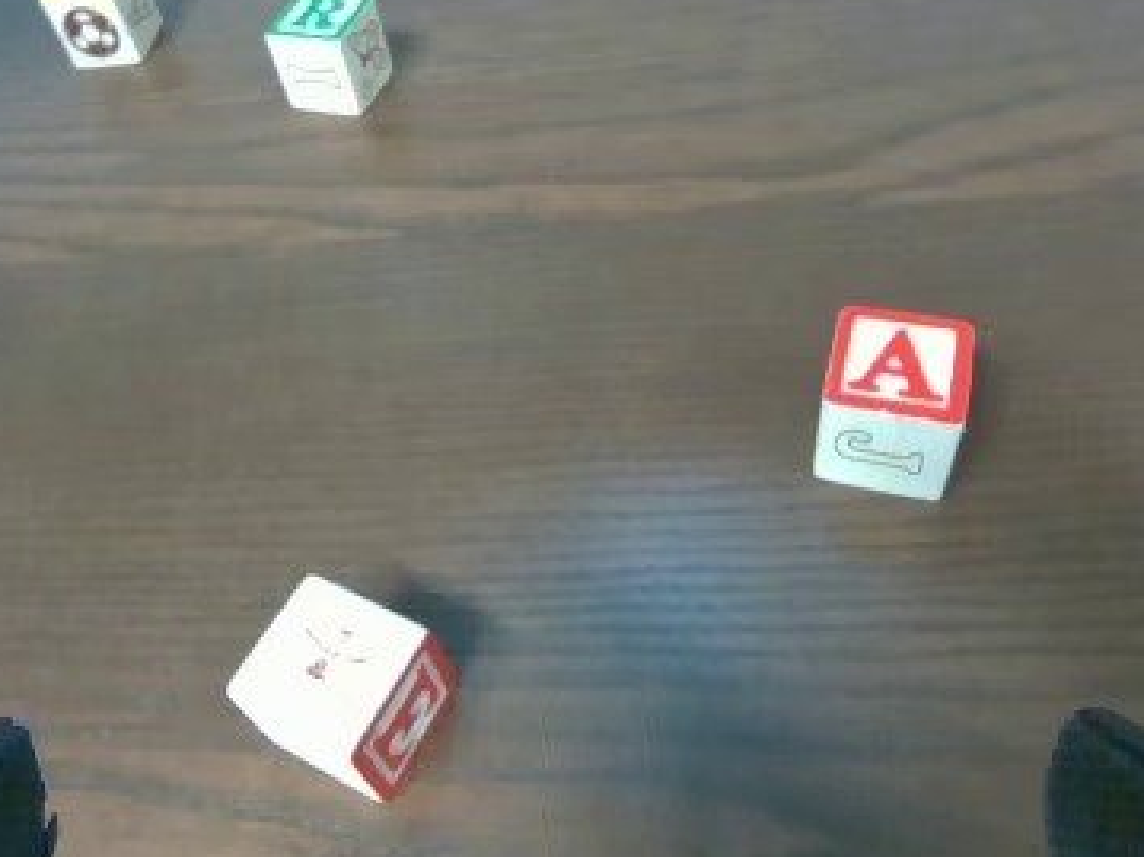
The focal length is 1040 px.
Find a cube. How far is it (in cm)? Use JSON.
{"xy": [897, 393], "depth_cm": 22.2}
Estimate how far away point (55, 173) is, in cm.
36.5
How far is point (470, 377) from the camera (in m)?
0.280
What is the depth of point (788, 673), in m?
0.219
